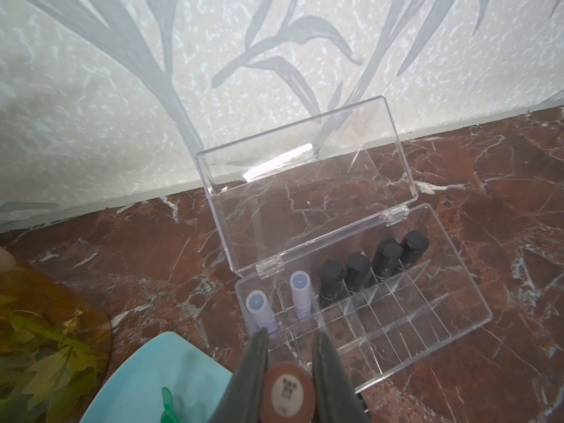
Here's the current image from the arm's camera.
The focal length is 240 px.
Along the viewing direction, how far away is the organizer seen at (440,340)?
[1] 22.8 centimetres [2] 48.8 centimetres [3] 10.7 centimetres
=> 1
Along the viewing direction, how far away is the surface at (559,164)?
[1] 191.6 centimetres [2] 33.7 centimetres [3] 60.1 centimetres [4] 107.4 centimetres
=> 2
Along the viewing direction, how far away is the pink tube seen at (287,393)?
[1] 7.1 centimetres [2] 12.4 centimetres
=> 1
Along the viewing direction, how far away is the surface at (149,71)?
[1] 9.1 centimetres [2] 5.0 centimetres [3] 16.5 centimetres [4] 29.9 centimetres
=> 4
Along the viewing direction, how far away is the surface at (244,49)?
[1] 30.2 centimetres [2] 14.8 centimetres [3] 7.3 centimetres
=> 1
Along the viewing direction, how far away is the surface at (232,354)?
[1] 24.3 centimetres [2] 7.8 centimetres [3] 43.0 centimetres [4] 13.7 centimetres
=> 1
